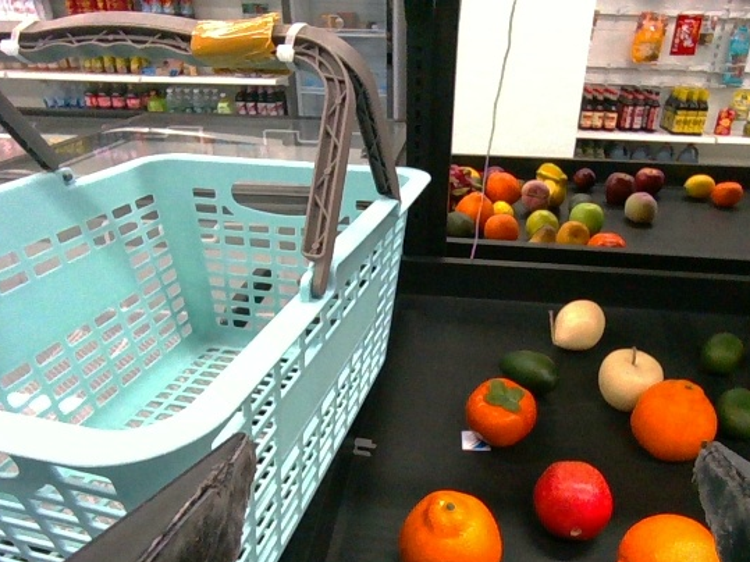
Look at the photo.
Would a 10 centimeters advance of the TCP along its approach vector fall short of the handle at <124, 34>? yes
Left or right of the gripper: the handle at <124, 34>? left
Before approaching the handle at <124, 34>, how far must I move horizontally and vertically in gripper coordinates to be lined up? left 16.3 centimeters; up 6.4 centimeters
